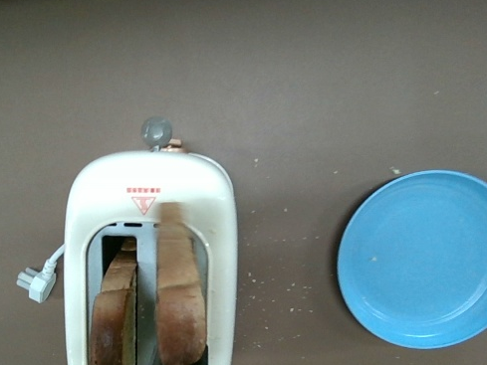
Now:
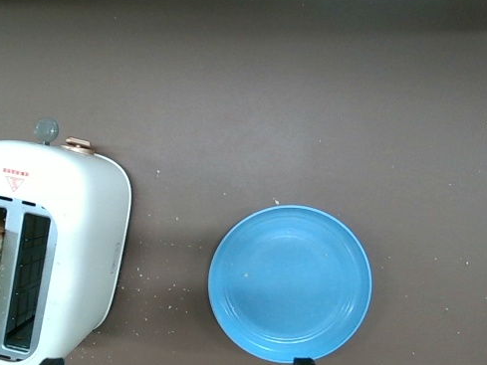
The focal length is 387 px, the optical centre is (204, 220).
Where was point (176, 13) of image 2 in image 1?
out of view
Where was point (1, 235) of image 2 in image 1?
[135, 269]
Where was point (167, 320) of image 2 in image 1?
[291, 324]
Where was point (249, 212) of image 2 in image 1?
[366, 188]
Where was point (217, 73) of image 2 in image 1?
[307, 34]
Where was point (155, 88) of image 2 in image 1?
[237, 64]
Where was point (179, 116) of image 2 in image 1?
[270, 92]
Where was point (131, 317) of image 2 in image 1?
[250, 328]
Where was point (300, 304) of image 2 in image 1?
[438, 280]
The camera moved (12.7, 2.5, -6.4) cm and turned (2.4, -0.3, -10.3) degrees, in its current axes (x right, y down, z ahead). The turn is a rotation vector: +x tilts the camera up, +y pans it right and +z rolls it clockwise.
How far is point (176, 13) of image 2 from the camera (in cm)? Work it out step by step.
Match in image 1: out of view, so can't triangulate
Estimated depth ~ 47.6 cm
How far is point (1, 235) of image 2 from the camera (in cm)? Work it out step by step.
Match in image 1: (135, 269)
Lens distortion: small
Without the rotation = (135, 269) rotated by (-2.4, 0.3, 10.3) degrees = (128, 272)
Disparity in x = 128 - 1 = 127 px
Pixels from centre = 128 - 204 = -76 px
Depth = (focal length * move right - pixels from centre * move ahead) / disparity = (387 * 12.7 - (-76) * (-6.4)) / 127 = (4914.9 - 486.4) / 127 = 4428.5 / 127 = 34.9 cm
